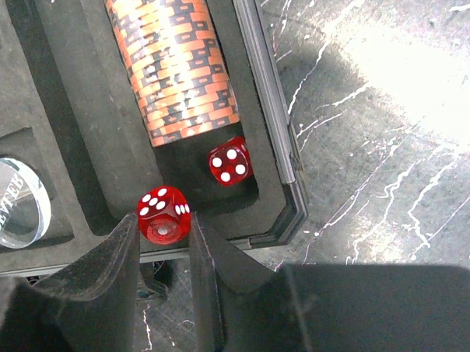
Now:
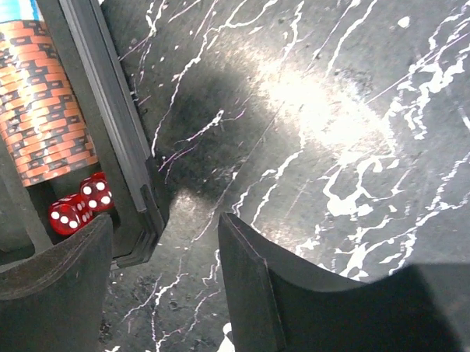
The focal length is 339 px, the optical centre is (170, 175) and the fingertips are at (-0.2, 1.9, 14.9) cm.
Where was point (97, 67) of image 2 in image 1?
[249, 4]
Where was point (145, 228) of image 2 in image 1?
[289, 204]
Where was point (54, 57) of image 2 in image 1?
out of view
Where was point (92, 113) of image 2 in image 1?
[238, 62]
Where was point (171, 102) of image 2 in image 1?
[317, 59]
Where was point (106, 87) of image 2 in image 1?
[256, 29]
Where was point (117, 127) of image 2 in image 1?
[266, 79]
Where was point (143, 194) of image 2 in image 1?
[290, 163]
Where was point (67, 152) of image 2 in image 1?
[209, 107]
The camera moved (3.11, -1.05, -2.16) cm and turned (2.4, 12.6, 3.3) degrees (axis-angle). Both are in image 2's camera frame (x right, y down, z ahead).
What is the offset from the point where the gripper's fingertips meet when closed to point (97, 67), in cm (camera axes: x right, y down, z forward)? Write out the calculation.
In image 1: (249, 4)
Lens distortion: small
Without the rotation = (249, 4) rotated by (-2.4, -12.6, -3.3) degrees = (163, 23)
Disparity in x = 163 − 97 = 66 px
Pixels from centre = 163 − 170 = -7 px
Depth = (focal length × move right − pixels from centre × move ahead) ÷ disparity = (339 × 3.11 − (-7) × (-2.16)) ÷ 66 = (1054.29 − 15.12) ÷ 66 = 1039.17 ÷ 66 = 15.7 cm
Right of the camera = (x − centre x) × depth ÷ focal length = (97 − 170) × 15.7 ÷ 339 = -3.4 cm
Down from the camera = (y − centre y) × depth ÷ focal length = (67 − 175) × 15.7 ÷ 339 = -5.0 cm
Offset = (right, down, depth) − fingertips = (-3.4, -5.0, 15.7) − (-0.2, 1.9, 14.9) = (-3.2, -6.9, 0.8) cm
Between the fingers? no
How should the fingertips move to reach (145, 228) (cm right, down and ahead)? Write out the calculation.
In image 1: (289, 204)
Lens distortion: small
Without the rotation = (289, 204) rotated by (-2.4, -12.6, -3.3) degrees = (212, 212)
Disparity in x = 212 − 145 = 67 px
Pixels from centre = 212 − 170 = 42 px
Depth = (focal length × move right − pixels from centre × move ahead) ÷ disparity = (339 × 3.11 − 42 × (-2.16)) ÷ 67 = (1054.29 − (-90.72)) ÷ 67 = 1145.01 ÷ 67 = 17.1 cm
Right of the camera = (x − centre x) × depth ÷ focal length = (145 − 170) × 17.1 ÷ 339 = -1.3 cm
Down from the camera = (y − centre y) × depth ÷ focal length = (228 − 175) × 17.1 ÷ 339 = 2.7 cm
Offset = (right, down, depth) − fingertips = (-1.3, 2.7, 17.1) − (-0.2, 1.9, 14.9) = (-1.1, 0.8, 2.2) cm
Between the fingers? no
